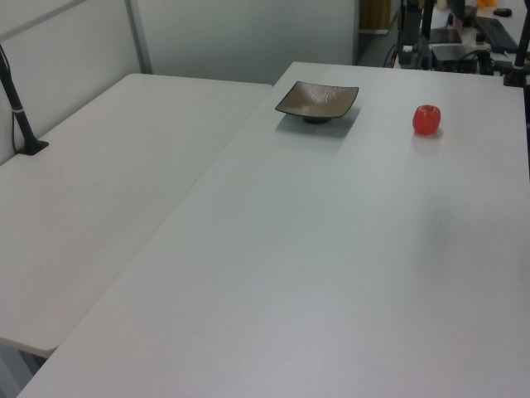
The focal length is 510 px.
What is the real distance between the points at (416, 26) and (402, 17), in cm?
4.9
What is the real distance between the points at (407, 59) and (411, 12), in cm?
8.9
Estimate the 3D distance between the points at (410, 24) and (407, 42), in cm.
3.2
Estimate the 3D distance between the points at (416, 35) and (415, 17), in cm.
3.0
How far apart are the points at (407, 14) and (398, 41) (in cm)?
13.7
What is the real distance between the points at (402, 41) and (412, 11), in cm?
5.3
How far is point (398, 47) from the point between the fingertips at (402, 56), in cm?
4.5
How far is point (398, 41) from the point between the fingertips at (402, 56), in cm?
4.8
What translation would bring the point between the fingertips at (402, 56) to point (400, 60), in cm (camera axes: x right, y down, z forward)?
-1.7, 1.9, -4.4
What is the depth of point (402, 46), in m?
0.953
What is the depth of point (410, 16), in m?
0.904
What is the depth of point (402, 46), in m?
0.952
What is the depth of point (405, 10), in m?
0.945
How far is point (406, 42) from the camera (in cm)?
92.5
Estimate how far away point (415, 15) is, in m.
0.902
